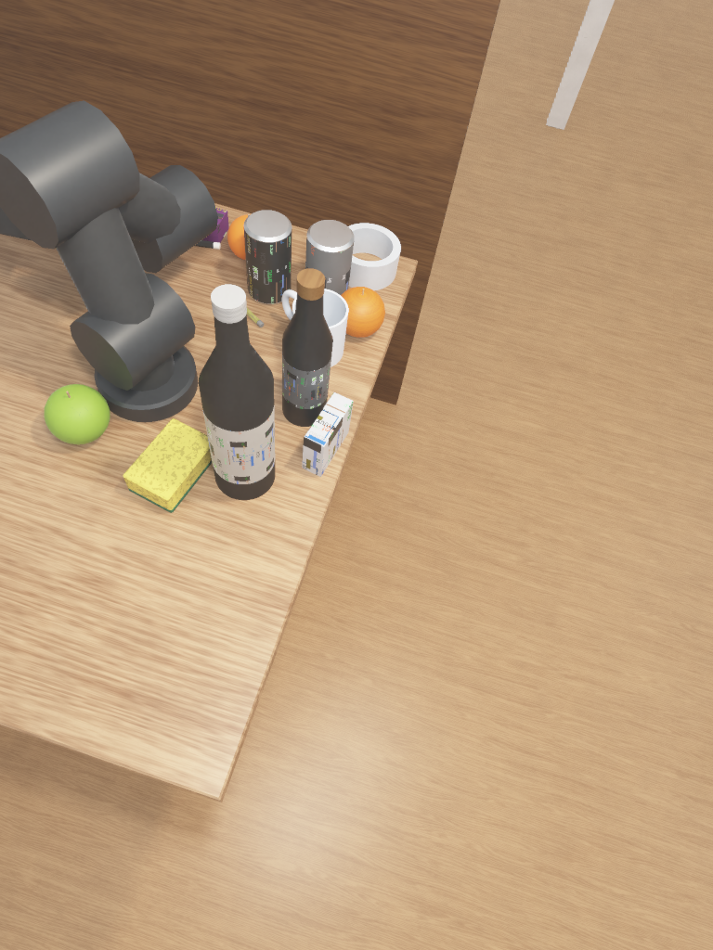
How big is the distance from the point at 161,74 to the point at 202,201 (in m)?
0.549

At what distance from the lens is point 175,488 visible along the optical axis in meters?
0.745

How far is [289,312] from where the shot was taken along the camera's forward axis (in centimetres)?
91.6

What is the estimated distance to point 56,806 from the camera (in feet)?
3.962

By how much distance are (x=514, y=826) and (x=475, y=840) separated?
8.6 cm

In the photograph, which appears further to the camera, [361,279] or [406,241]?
[406,241]

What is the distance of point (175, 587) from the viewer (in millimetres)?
720

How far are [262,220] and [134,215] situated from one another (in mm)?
214

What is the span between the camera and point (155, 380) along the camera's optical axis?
31.65 inches

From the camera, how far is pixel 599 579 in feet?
5.156

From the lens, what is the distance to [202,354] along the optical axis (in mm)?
898

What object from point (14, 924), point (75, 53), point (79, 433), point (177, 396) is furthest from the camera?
point (75, 53)

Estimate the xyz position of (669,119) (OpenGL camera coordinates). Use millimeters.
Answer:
(1358, 1543, -2741)

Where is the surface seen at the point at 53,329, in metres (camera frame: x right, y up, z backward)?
(-0.428, 0.205, -0.893)

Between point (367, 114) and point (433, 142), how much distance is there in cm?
12.8

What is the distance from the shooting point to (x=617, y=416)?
6.068 ft
